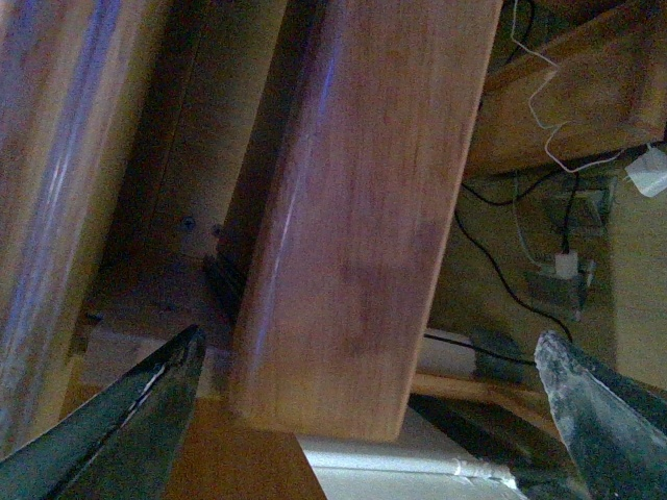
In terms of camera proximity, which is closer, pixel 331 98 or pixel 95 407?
pixel 95 407

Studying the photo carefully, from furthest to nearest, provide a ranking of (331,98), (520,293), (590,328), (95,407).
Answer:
(520,293), (590,328), (331,98), (95,407)

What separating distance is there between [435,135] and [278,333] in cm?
5.9

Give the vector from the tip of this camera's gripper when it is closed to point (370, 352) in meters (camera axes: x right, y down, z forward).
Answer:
(0.000, 0.002, 0.000)

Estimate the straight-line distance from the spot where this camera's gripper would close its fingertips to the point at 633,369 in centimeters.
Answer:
73.7

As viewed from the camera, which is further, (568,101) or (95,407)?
(568,101)

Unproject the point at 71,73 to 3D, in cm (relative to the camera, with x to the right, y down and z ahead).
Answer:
(-4.7, -3.3, 7.5)

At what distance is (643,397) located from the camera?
0.075 metres

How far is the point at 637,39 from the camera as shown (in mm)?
705

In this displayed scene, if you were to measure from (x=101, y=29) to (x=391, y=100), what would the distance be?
0.060 metres

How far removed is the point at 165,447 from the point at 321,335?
40 millimetres

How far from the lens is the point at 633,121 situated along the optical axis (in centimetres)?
67.2

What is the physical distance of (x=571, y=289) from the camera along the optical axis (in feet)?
2.543

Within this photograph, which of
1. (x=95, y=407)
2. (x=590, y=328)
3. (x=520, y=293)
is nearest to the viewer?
(x=95, y=407)

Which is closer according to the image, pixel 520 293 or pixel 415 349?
pixel 415 349

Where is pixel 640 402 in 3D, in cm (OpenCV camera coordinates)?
(5.5, 2.6, 7.4)

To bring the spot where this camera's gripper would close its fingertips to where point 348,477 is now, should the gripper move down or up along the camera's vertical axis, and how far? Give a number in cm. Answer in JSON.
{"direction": "down", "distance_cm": 26.2}

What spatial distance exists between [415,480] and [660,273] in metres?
0.500

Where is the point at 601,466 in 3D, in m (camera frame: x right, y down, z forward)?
(0.052, 0.041, 0.080)

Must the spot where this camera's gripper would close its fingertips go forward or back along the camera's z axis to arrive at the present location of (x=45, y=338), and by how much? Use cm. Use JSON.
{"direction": "back", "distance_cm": 2.5}

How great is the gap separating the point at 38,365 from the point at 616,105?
874mm

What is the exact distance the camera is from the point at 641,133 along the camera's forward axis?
0.669 metres

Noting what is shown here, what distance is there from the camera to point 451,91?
0.099 meters

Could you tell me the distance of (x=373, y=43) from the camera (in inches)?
3.69

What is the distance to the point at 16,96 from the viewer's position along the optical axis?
0.074m

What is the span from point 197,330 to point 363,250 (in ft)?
0.142

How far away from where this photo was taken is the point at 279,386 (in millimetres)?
97
